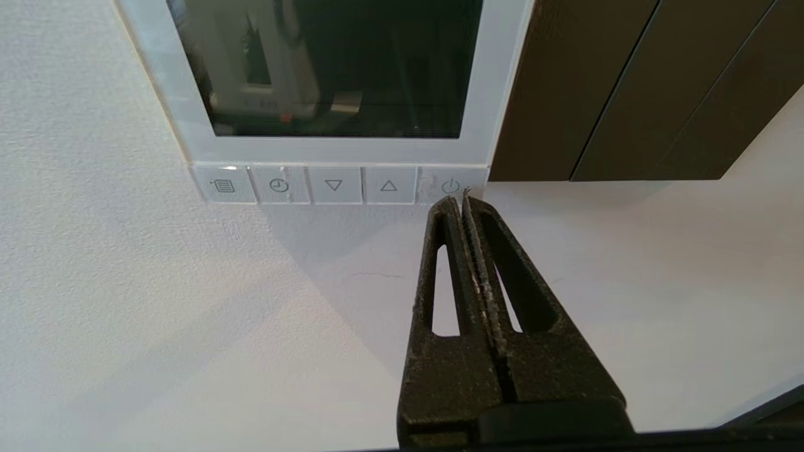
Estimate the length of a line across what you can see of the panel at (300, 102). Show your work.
Real span ≈ 8.4 cm
Edge pixels: (161, 102), (507, 102)
Span in the image = 507 − 161 = 346 px
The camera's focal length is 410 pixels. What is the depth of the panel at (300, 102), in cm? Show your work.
Distance from the camera = focal length × real span / span in the image = 410 × 8.4 / 346 = 10.0 cm
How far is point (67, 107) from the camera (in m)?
0.11
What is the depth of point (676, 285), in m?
0.20
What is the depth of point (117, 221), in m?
0.15
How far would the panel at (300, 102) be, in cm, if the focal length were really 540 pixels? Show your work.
Distance from the camera = focal length × real span / span in the image = 540 × 8.4 / 346 = 13.1 cm
